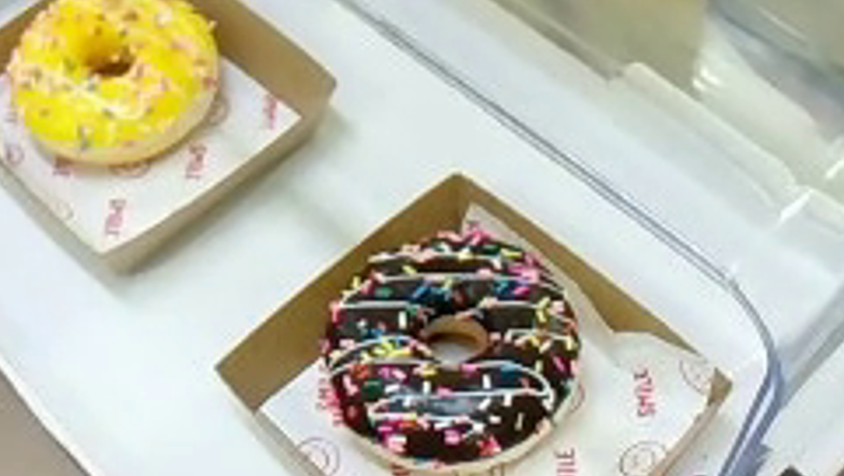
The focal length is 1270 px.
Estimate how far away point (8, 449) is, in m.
0.480
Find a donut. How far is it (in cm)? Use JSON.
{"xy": [471, 288], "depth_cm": 46.0}
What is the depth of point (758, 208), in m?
0.322
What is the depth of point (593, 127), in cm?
33.6
